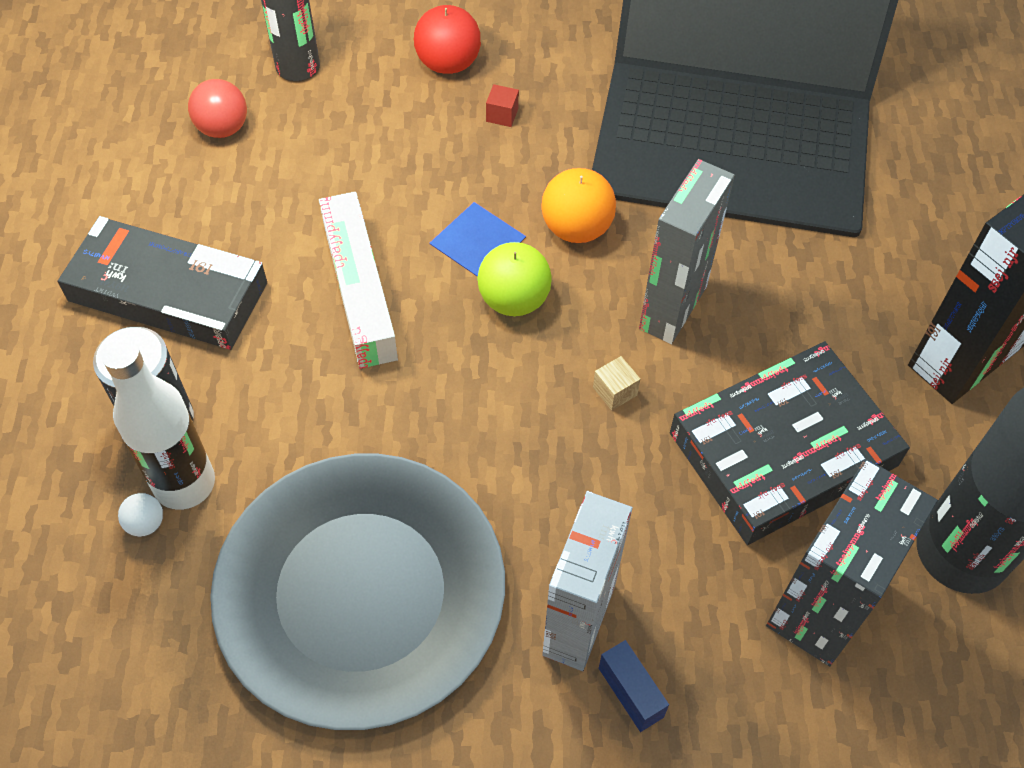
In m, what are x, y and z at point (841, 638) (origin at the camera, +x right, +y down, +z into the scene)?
(0.279, 0.215, 1.027)

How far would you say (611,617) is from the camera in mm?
1103

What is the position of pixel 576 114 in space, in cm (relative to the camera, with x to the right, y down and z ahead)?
(7.5, -31.5, 142.0)

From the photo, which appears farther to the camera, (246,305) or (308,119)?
(308,119)

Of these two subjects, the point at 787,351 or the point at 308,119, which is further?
the point at 308,119

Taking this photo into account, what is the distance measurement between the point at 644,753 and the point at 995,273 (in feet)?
1.705

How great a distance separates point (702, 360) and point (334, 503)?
0.401m

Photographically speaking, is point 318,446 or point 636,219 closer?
point 318,446

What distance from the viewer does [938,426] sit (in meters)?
1.209

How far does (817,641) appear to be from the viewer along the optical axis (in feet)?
3.473

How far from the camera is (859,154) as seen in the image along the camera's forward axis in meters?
1.377

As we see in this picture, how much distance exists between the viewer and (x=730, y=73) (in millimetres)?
1431

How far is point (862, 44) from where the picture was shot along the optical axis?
54.42 inches

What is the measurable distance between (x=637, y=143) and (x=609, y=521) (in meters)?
0.569

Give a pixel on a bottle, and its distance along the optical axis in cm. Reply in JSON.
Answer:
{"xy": [157, 429], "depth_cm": 103.3}

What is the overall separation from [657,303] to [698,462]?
0.166 metres

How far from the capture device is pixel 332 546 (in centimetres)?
113.2

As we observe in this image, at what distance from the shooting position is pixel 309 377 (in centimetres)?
123.1

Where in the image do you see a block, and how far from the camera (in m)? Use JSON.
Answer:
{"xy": [633, 686], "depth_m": 1.031}
